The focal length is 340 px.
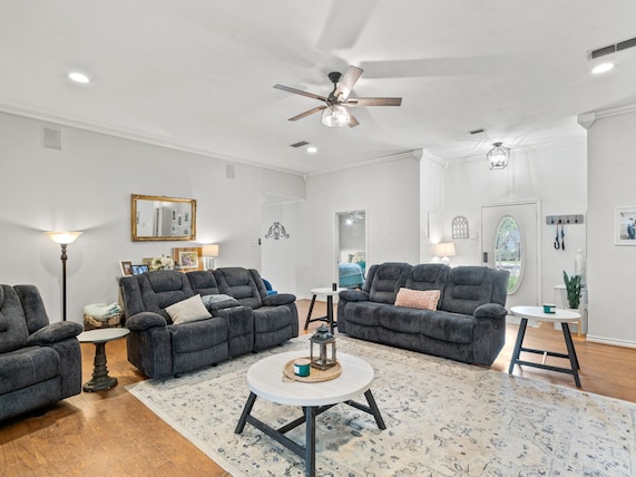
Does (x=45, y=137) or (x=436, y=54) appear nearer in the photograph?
(x=436, y=54)

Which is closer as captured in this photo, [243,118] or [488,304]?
[488,304]

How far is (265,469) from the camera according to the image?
2.05 meters

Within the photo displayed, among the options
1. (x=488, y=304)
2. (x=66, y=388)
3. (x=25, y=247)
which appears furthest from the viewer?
(x=25, y=247)

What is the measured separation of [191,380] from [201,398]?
0.44 metres

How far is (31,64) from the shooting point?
10.3 ft

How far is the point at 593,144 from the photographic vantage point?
170 inches

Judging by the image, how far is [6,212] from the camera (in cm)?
417

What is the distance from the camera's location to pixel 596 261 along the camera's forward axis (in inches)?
169

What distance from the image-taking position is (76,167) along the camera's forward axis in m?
4.69

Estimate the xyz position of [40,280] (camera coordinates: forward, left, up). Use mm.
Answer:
(4392, 3438, -519)

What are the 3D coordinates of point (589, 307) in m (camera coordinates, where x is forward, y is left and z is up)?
(4.34, -3.55, -0.90)

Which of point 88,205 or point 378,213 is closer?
point 88,205

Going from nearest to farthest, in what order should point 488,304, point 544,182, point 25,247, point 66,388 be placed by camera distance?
point 66,388, point 488,304, point 25,247, point 544,182

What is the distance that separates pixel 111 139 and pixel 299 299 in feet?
15.4

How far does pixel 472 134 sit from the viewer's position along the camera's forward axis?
505cm

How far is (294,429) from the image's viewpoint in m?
2.45

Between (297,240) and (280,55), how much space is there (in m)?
5.34

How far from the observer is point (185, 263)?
223 inches

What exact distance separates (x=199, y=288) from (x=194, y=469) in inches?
99.5

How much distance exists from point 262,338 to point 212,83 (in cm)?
282

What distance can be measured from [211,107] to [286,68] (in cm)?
136

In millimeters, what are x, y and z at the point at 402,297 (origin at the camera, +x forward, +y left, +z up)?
(4457, -1113, -767)
